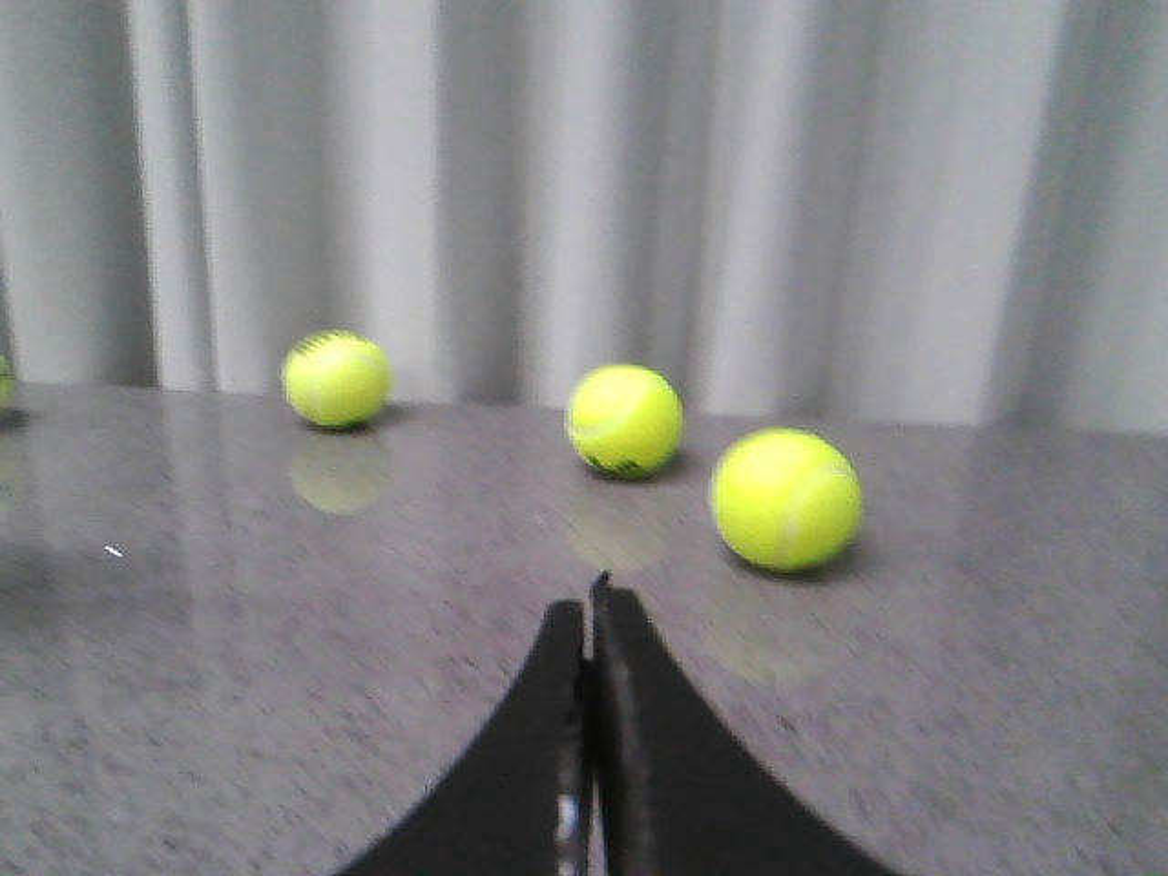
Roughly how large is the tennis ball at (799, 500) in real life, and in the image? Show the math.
Real size ≈ 7.0 cm
Endpoints: (710, 500), (862, 500)
Size in the image = 862 − 710 = 152 px
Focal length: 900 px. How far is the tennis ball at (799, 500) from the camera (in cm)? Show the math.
Depth = focal length × real size ÷ size in the image = 900 × 7.0 ÷ 152 = 41.4 cm
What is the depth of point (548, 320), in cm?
69.0
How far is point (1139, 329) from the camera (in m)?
0.635
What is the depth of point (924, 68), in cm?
61.1
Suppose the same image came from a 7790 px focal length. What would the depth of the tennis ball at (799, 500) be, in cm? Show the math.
Depth = focal length × real size ÷ size in the image = 7790 × 7.0 ÷ 152 = 358.8 cm
